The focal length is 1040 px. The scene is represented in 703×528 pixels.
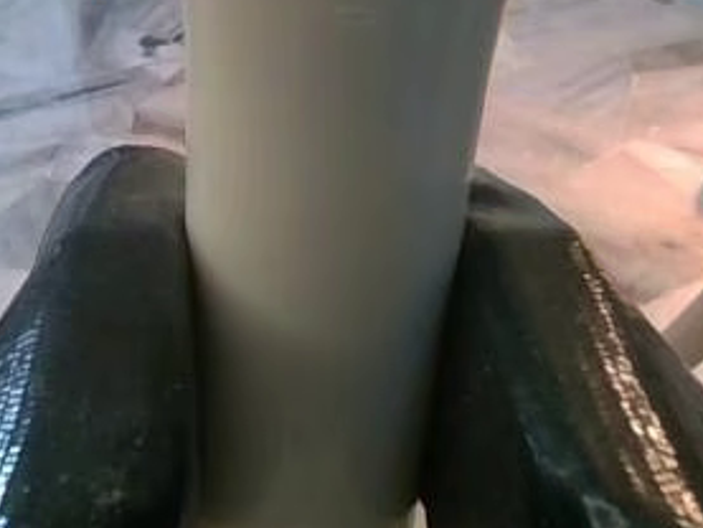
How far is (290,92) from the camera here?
0.215ft

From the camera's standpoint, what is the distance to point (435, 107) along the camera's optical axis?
6.8 cm

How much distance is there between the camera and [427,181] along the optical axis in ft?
0.231

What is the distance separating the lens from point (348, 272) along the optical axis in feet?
0.237

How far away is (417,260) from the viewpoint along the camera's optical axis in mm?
74

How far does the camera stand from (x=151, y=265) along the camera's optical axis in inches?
2.91

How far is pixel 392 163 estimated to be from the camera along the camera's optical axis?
6.8 cm

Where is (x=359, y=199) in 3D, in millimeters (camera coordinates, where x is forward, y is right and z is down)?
(69, 0, -4)

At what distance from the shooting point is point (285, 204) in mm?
70

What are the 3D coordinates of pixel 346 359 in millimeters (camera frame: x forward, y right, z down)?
(77, -1, 7)

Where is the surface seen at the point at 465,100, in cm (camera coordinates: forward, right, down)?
(7.0, 0.8, -1.1)

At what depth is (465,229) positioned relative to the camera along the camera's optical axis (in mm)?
80
